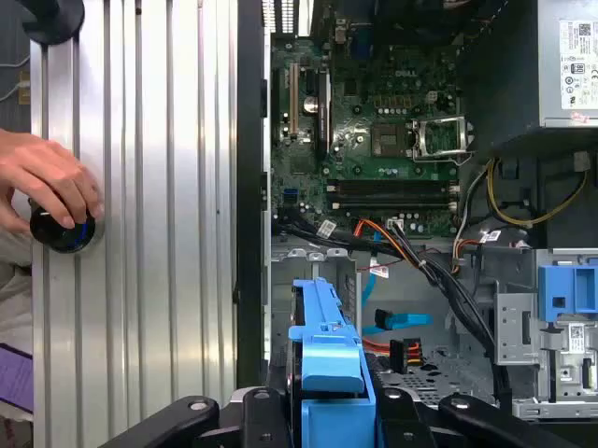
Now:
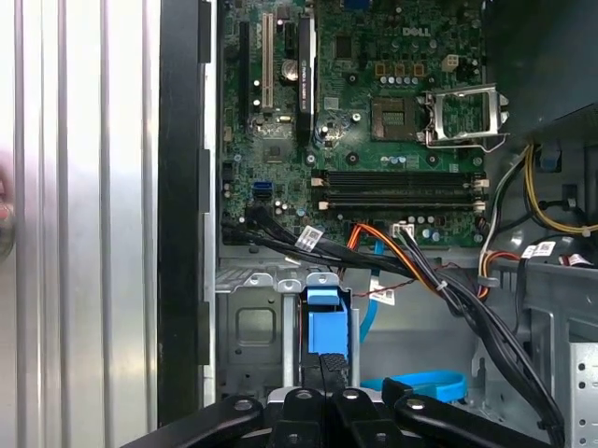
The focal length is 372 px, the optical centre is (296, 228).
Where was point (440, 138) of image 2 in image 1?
[423, 154]
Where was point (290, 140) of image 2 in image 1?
[310, 157]
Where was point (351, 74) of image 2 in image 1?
[356, 106]
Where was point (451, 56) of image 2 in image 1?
[432, 92]
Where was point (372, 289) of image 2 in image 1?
[371, 265]
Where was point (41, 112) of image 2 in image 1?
[123, 137]
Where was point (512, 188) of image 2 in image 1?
[480, 191]
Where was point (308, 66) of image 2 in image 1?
[325, 107]
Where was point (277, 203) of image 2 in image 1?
[302, 204]
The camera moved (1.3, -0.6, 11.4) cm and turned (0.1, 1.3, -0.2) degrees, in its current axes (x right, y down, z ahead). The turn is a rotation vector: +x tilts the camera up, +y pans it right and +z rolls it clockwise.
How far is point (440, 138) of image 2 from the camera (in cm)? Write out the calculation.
Match in image 1: (423, 154)
Lens distortion: small
Corrected for the turn = (423, 154) rotated by (-0.1, -1.3, 0.2) degrees = (414, 156)
Disparity in x = 414 - 440 = -26 px
Pixels from centre = 414 - 296 = 118 px
Depth = (focal length * move right - pixels from centre * move ahead) / disparity = (372 * 1.3 - 118 * 11.4) / (-26) = (483.6 - 1345.2) / (-26) = -861.6 / (-26) = 33.1 cm
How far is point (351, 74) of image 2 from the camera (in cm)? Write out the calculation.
Match in image 1: (356, 106)
Lens distortion: small
Corrected for the turn = (356, 106) rotated by (-0.1, -1.3, 0.2) degrees = (348, 107)
Disparity in y = 107 - 74 = 33 px
Pixels from centre = 107 - 228 = -121 px
Depth = (focal length * move down - pixels from centre * move ahead) / disparity = (372 * (-0.6) - (-121) * 11.4) / 33 = (-223.2 - (-1379.4)) / 33 = 1156.2 / 33 = 35.0 cm
